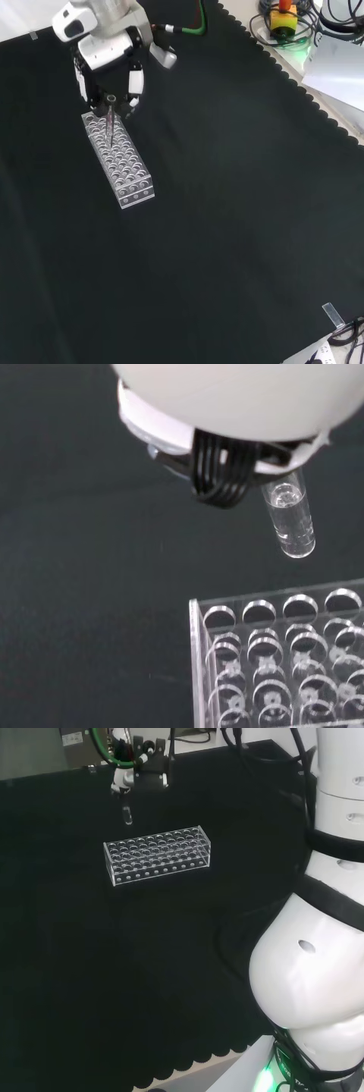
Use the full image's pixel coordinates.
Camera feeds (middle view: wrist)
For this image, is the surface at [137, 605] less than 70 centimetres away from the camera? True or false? true
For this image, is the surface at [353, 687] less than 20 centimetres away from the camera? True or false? false
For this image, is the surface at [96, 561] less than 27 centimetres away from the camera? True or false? false
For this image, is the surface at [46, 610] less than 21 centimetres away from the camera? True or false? false
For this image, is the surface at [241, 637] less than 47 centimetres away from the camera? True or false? true
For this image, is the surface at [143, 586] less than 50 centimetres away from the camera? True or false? true
